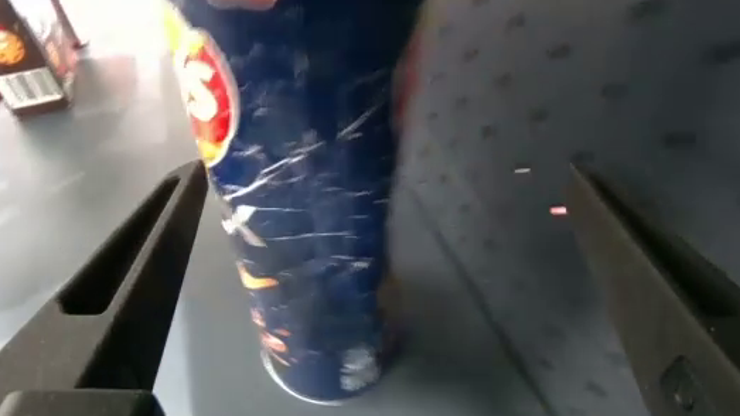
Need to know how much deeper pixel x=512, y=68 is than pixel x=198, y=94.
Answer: 97 mm
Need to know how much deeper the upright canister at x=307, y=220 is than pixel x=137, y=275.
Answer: 42 mm
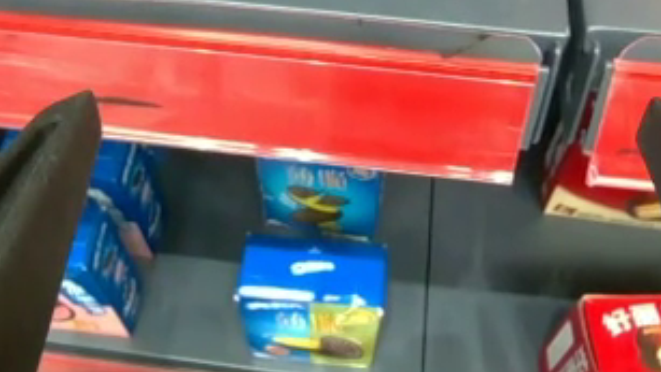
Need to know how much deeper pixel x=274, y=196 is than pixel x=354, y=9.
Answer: 328 mm
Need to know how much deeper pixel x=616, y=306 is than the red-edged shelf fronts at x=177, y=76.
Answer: 244 mm
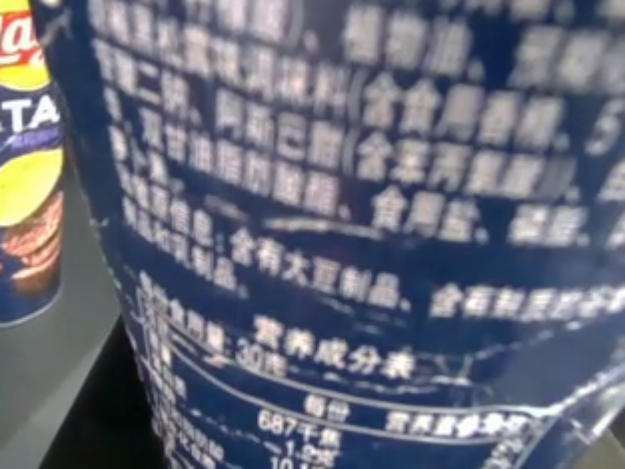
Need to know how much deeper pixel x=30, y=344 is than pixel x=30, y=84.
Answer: 70 mm
